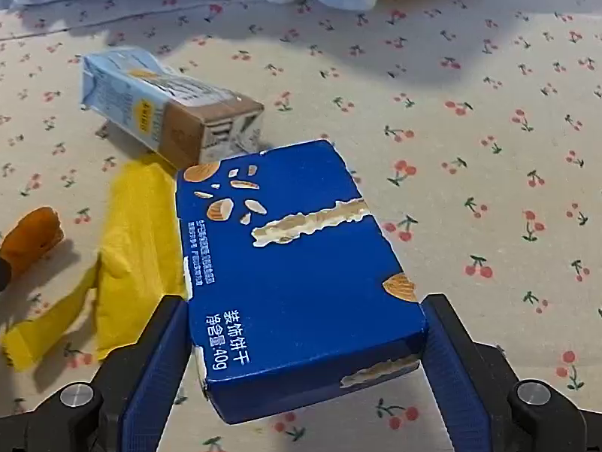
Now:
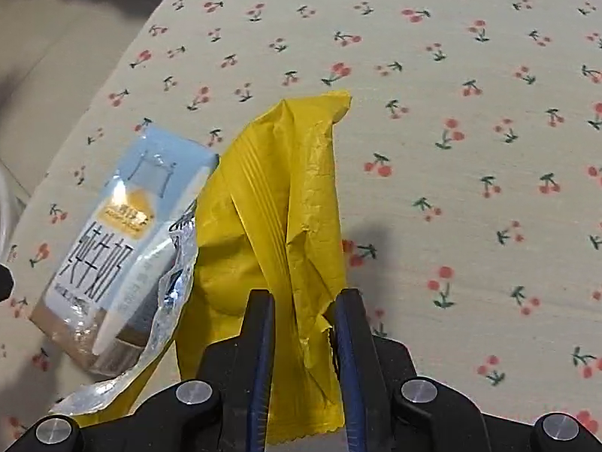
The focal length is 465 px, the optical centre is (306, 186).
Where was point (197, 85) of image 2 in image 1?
out of view
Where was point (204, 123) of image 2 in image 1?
out of view
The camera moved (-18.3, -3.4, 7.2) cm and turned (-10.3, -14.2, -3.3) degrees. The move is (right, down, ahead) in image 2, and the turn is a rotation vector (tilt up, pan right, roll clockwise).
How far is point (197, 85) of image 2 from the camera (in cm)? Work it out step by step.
In image 1: out of view, so can't triangulate
Depth ≈ 29.0 cm
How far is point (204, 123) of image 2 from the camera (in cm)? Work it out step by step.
In image 1: out of view, so can't triangulate
Depth ≈ 27.2 cm
